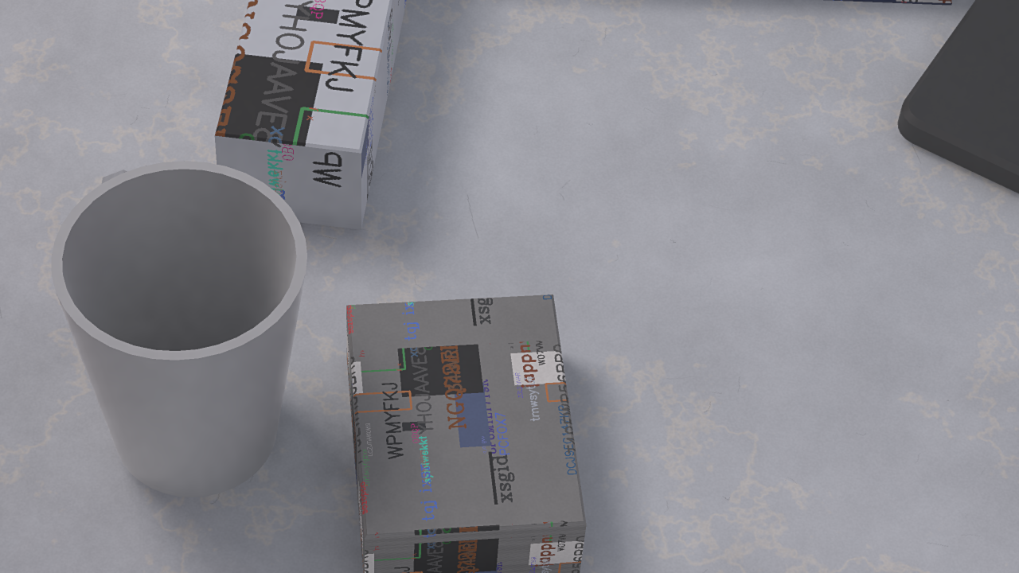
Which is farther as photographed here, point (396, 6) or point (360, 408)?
point (396, 6)

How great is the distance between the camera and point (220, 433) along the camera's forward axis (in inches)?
27.04

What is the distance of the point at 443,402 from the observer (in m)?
0.71

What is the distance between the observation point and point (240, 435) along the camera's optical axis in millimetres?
694

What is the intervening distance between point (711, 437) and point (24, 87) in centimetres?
26.2

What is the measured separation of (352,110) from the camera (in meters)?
0.76

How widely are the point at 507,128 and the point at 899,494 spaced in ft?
0.61

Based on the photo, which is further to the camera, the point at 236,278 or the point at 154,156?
the point at 154,156

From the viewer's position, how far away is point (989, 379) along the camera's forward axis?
75.9 centimetres

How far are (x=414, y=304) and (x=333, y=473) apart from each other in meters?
0.06

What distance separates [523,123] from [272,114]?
3.79 inches

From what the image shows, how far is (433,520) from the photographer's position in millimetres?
683

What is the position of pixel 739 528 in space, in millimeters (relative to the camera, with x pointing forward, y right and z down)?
(721, 68, 72)

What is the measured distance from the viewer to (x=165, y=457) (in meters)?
0.70

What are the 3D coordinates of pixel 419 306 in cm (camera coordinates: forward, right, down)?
(72.9, -2.7, 0.6)

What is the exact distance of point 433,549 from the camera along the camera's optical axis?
688 millimetres

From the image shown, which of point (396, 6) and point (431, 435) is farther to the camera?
point (396, 6)
